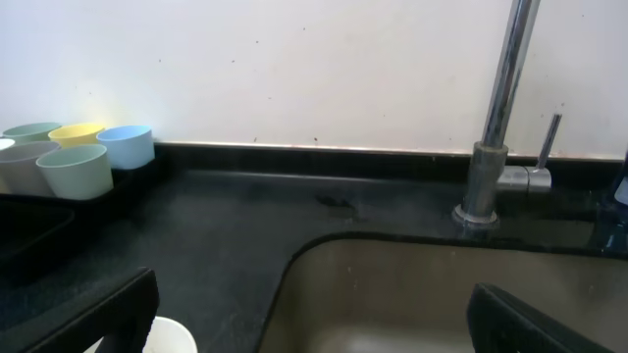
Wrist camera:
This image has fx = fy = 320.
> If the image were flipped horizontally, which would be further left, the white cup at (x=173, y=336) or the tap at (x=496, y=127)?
The tap.
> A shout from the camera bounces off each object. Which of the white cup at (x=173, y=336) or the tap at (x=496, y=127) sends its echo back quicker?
The white cup.
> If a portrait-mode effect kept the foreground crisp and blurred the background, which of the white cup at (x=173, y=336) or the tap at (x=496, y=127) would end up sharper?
The white cup.
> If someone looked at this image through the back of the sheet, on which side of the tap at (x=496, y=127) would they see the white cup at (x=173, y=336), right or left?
Right.
